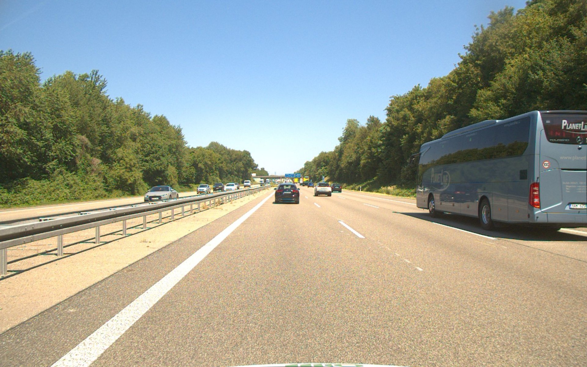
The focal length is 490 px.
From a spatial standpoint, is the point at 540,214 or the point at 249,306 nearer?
the point at 249,306

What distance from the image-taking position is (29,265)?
869 cm

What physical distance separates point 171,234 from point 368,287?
26.3 ft

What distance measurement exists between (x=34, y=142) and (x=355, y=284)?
5810 centimetres

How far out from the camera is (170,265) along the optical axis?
8.76 meters

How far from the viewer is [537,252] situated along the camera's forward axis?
35.4 feet

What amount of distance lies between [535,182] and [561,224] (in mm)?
1250

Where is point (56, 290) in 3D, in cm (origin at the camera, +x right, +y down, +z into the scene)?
(-329, 142, 673)

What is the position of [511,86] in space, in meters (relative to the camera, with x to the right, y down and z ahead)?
(16.74, -7.02, 38.70)

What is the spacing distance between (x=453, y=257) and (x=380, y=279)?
3114 millimetres

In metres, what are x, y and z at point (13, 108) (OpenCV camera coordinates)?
(-29.39, -7.09, 51.00)

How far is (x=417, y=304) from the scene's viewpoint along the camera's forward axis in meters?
6.06

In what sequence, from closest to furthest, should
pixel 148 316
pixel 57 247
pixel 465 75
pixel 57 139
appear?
pixel 148 316 → pixel 57 247 → pixel 465 75 → pixel 57 139

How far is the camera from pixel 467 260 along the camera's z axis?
963cm

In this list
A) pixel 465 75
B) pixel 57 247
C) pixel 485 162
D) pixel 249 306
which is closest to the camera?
pixel 249 306

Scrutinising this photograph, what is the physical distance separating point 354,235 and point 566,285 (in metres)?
7.05

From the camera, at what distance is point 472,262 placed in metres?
9.37

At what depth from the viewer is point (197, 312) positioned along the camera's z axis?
18.6ft

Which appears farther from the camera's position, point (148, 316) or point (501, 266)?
point (501, 266)

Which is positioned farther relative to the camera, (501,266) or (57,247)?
(57,247)

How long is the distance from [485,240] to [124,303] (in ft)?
32.4

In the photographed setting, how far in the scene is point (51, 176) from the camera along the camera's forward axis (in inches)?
2443

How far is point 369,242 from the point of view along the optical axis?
489 inches
